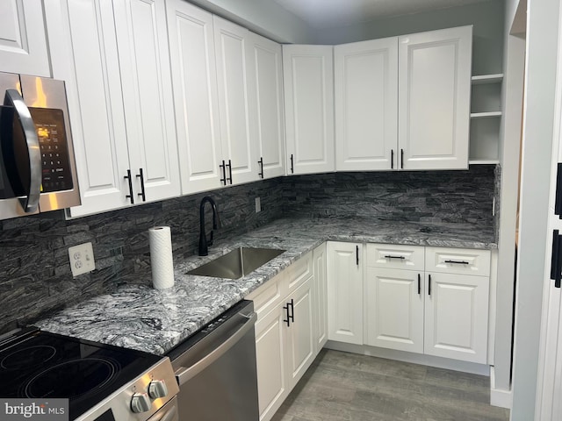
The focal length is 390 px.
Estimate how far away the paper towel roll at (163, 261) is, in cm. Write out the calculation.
Edge pixels: (159, 226), (164, 289)
Physical size ~ 28.9 cm
Size in pixels = sqrt((164 - 159)**2 + (289 - 226)**2) = 63 px
Distance = focal length * physical size / size in pixels = 390 * 28.9 / 63 = 178.9 cm
